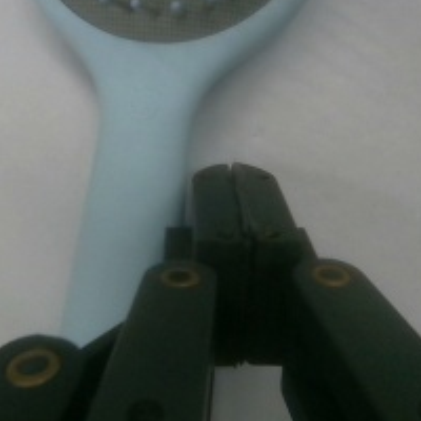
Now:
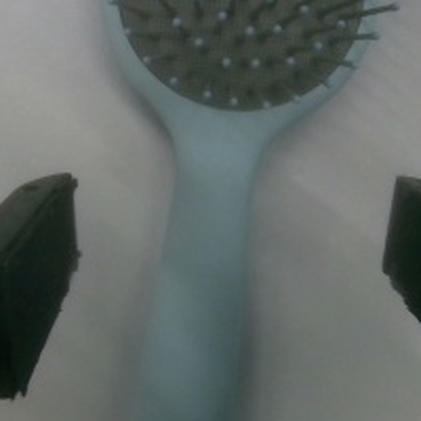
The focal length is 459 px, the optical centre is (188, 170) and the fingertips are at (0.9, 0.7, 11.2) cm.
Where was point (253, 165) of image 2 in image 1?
[187, 108]
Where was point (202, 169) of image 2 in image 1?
[123, 113]
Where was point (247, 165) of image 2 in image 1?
[179, 106]
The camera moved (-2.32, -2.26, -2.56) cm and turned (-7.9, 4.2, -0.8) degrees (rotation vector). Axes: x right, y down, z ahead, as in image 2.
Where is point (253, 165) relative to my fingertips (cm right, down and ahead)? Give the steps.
In image 1: (187, 108)
Lens distortion: small
Without the rotation = (187, 108) rotated by (7.9, -4.2, 0.8) degrees = (154, 41)
Shift in y = 41 - 165 = -124 px
Pixels from centre = 41 - 170 = -129 px
Depth = (focal length * move down - pixels from centre * move ahead) / shift = (459 * (-2.26) - (-129) * (-2.56)) / (-124) = (-1037.34 - 330.24) / (-124) = -1367.58 / (-124) = 11.0 cm
Right of the camera = (x - centre x) * depth / focal length = (253 - 188) * 11.0 / 459 = 1.6 cm
Down from the camera = (y - centre y) * depth / focal length = (165 - 170) * 11.0 / 459 = -0.1 cm
Offset = (right, down, depth) - fingertips = (1.6, -0.1, 11.0) - (0.9, 0.7, 11.2) = (0.7, -0.8, -0.2) cm
Is that point where the fingertips would close? yes
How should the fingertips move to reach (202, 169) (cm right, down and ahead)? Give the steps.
In image 1: (123, 113)
Lens distortion: small
Without the rotation = (123, 113) rotated by (7.9, -4.2, 0.8) degrees = (87, 45)
Shift in y = 45 - 169 = -124 px
Pixels from centre = 45 - 170 = -125 px
Depth = (focal length * move down - pixels from centre * move ahead) / shift = (459 * (-2.26) - (-125) * (-2.56)) / (-124) = (-1037.34 - 320) / (-124) = -1357.34 / (-124) = 10.9 cm
Right of the camera = (x - centre x) * depth / focal length = (202 - 188) * 10.9 / 459 = 0.3 cm
Down from the camera = (y - centre y) * depth / focal length = (169 - 170) * 10.9 / 459 = 0.0 cm
Offset = (right, down, depth) - fingertips = (0.3, 0.0, 10.9) - (0.9, 0.7, 11.2) = (-0.6, -0.7, -0.3) cm
Is that point where the fingertips would close? yes
